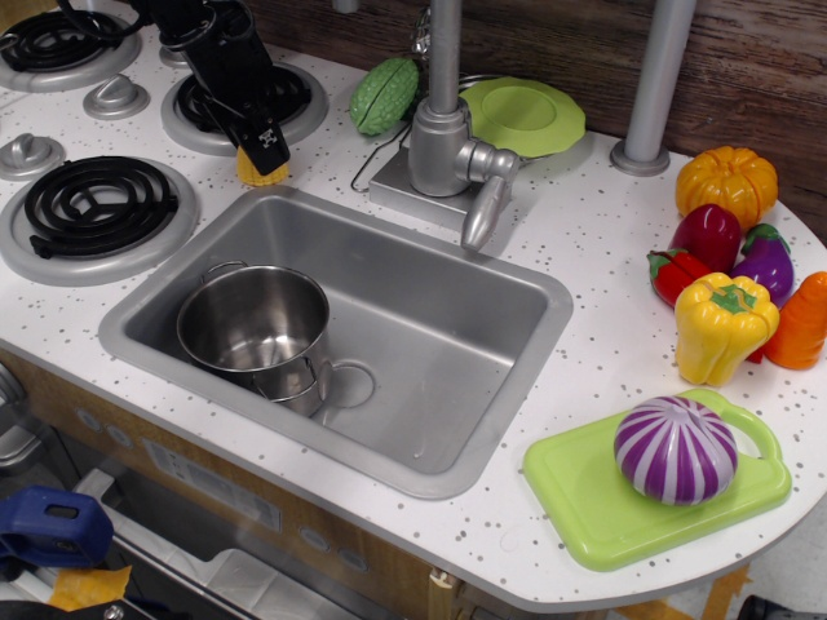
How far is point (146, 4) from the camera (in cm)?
47.7
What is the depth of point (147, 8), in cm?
47.9
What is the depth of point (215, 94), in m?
0.53
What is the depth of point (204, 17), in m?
0.49
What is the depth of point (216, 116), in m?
0.58
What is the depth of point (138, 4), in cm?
48.7
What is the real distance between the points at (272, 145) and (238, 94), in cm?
4.7
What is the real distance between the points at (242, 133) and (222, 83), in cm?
3.5
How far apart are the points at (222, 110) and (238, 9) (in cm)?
9.0
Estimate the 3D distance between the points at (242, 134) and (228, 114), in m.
0.06
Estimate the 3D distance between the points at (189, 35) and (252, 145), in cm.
8.0
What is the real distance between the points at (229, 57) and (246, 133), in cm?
5.0
